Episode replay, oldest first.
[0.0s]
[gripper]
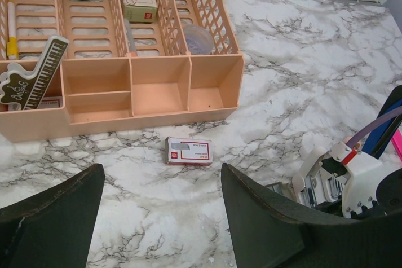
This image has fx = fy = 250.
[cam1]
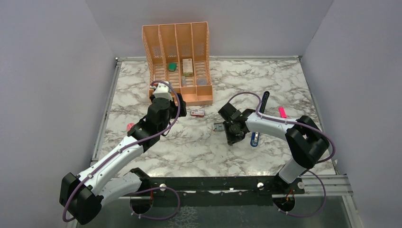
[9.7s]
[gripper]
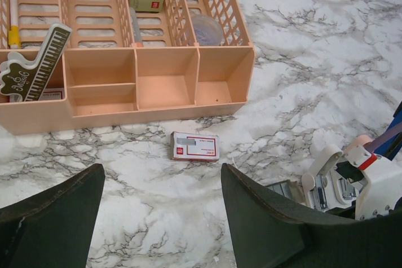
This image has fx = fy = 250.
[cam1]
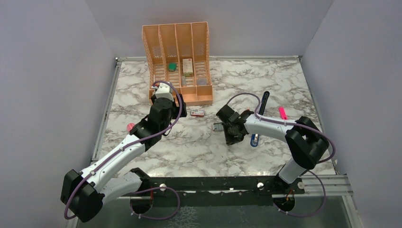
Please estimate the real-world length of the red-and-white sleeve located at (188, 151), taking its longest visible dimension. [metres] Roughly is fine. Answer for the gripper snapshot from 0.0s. ~0.07m.
